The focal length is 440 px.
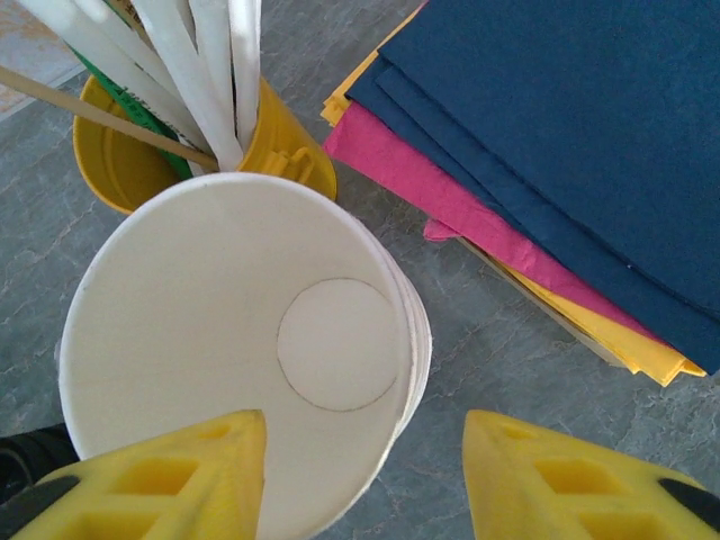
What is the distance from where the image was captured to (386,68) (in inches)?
8.70

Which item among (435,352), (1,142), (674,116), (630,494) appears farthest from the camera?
(1,142)

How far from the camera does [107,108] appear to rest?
21.2 centimetres

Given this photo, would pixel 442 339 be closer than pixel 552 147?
No

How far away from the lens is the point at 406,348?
0.10m

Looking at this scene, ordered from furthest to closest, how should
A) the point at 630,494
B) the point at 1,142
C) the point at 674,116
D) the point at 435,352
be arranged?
1. the point at 1,142
2. the point at 435,352
3. the point at 674,116
4. the point at 630,494

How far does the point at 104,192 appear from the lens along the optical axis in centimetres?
19.7

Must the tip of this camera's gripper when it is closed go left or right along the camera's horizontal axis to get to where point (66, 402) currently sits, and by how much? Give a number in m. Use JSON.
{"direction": "left", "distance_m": 0.075}

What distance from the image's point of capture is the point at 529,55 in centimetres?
21.4

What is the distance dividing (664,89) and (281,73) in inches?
9.28

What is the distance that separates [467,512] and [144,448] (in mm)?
228

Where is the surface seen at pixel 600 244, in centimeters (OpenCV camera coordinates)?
(10.7, -1.0, 19.8)

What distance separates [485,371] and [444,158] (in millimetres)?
126

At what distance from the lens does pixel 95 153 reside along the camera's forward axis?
8.13 inches

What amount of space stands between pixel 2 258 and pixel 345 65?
12.16 inches

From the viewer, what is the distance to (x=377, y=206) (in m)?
0.28

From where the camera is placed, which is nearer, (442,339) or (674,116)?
(674,116)

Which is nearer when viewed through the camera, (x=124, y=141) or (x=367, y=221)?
(x=124, y=141)

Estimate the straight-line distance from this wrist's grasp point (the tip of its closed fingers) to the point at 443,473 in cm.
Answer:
18.7

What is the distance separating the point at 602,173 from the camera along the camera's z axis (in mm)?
200

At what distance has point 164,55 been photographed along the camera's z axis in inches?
4.92

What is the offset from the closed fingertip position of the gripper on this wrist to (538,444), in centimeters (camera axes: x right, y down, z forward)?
(2.9, -0.5, -1.9)

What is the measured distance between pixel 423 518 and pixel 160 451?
22.6cm

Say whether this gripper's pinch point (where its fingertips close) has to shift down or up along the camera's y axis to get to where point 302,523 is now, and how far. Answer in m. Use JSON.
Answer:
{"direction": "down", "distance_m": 0.026}

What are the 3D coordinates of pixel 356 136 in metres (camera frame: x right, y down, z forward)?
(-0.004, -0.064, 0.217)

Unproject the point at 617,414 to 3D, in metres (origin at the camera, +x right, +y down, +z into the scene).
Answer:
(0.138, 0.081, 0.239)

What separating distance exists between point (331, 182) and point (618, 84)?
159 mm
